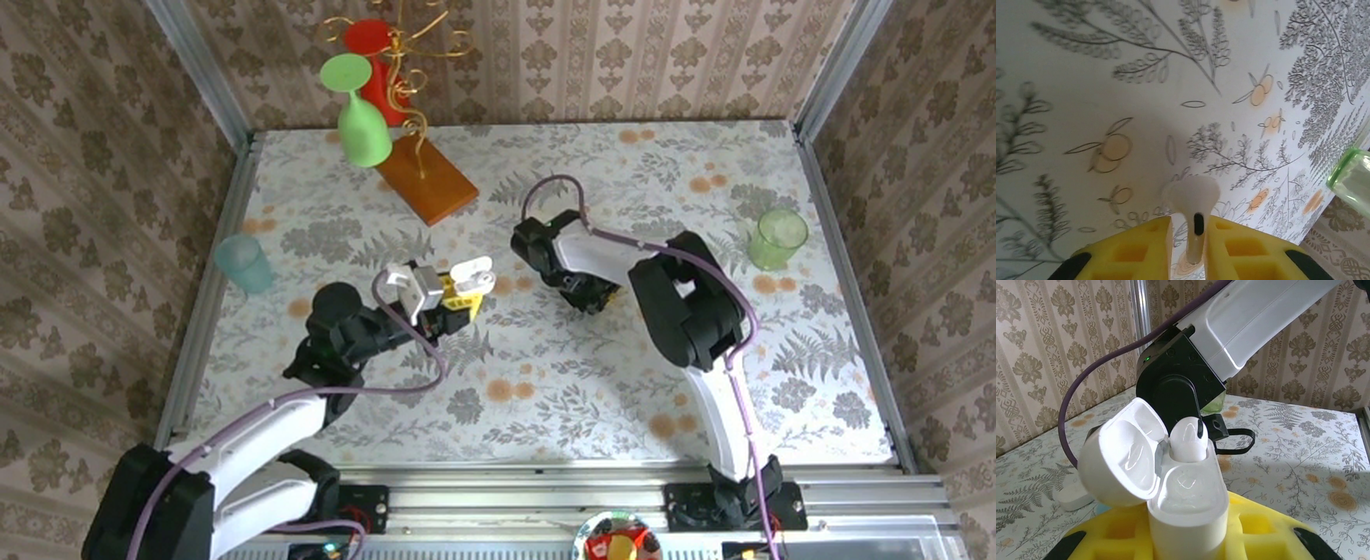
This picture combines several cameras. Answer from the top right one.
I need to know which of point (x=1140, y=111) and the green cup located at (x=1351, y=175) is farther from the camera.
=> the green cup located at (x=1351, y=175)
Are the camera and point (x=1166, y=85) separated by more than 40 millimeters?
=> yes
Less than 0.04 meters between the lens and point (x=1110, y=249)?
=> no
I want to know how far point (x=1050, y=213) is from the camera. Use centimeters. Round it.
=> 6 centimeters
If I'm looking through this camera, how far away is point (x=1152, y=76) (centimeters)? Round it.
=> 6 centimeters
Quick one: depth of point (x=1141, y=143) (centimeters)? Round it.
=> 7 centimeters
